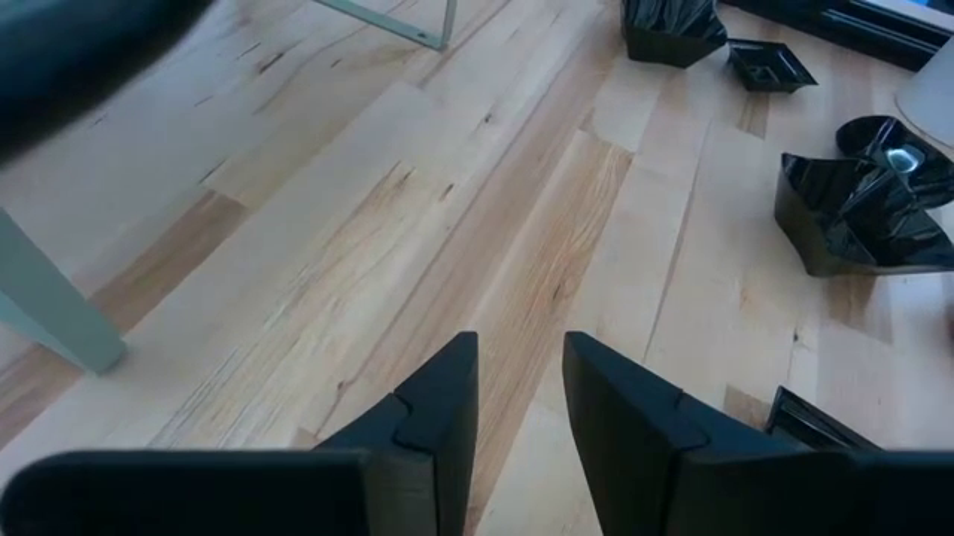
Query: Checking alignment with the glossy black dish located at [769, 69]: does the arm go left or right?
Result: Right.
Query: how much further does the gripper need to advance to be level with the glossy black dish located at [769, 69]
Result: 36.1 cm from the fingertips.
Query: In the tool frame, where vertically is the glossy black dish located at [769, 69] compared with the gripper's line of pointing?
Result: It's 8.1 cm up.
